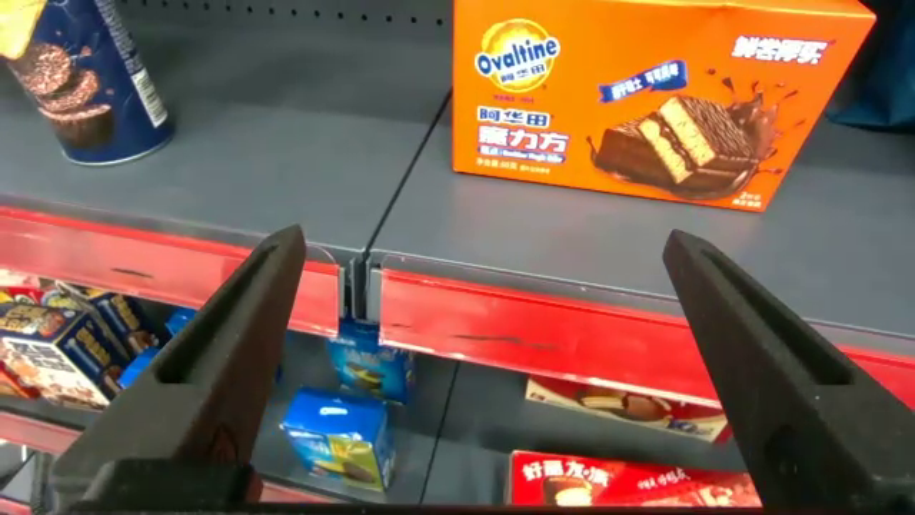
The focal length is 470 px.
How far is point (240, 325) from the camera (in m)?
0.09
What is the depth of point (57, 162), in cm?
30.0
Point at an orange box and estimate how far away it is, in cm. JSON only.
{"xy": [656, 93], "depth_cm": 22.4}
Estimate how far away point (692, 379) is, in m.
0.22
